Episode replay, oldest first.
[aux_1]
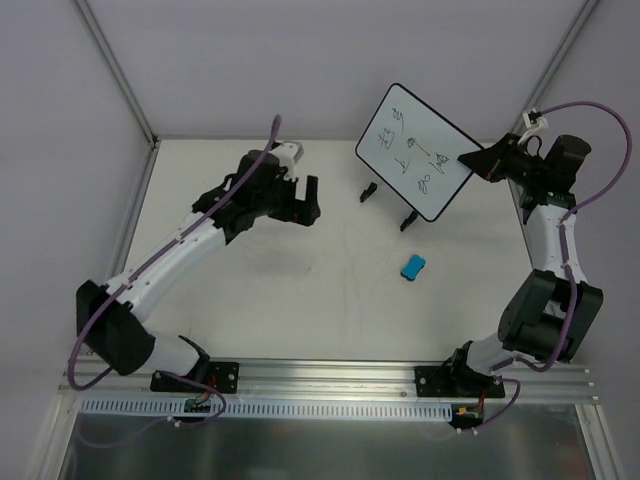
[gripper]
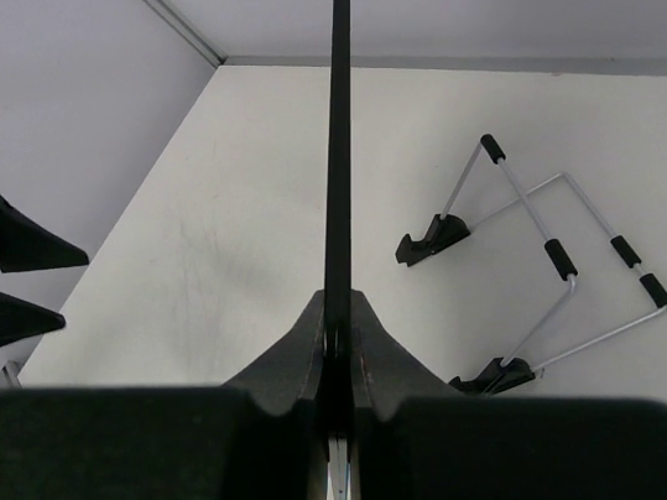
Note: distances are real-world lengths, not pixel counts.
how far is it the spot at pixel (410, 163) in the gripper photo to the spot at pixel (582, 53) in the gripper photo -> ~20.7 cm
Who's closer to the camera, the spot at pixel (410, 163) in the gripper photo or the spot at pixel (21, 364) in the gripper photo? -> The spot at pixel (410, 163) in the gripper photo, I think.
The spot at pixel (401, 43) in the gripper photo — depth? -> 62.6 cm.
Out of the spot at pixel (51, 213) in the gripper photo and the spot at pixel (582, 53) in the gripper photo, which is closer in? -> The spot at pixel (582, 53) in the gripper photo, I think.
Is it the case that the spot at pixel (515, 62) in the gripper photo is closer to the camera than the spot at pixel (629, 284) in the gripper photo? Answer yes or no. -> no
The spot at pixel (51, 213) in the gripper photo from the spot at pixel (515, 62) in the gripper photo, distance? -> 82.1 cm or so.
